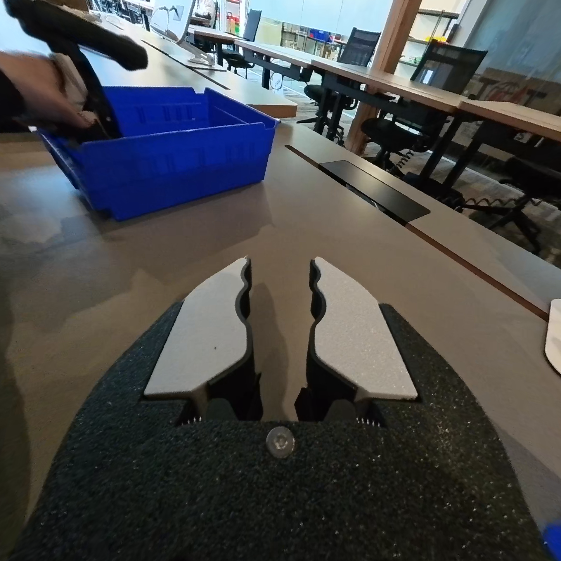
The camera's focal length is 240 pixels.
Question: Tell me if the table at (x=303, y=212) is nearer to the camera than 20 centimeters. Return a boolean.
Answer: false

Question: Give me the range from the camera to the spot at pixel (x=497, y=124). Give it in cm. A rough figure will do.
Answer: From the lens, the spot at pixel (x=497, y=124) is about 121 centimeters away.

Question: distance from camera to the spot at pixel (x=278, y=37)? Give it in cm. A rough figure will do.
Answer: The estimated depth of the spot at pixel (x=278, y=37) from the camera is 448 centimeters.

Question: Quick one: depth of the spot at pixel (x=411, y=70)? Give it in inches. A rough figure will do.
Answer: The spot at pixel (x=411, y=70) has a depth from the camera of 131 inches.

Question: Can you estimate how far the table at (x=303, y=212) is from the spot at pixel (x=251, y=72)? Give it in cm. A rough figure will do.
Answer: As the crow flies, the spot at pixel (x=251, y=72) to the table at (x=303, y=212) is 541 centimeters.

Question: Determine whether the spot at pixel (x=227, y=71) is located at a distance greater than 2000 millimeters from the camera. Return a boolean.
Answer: false

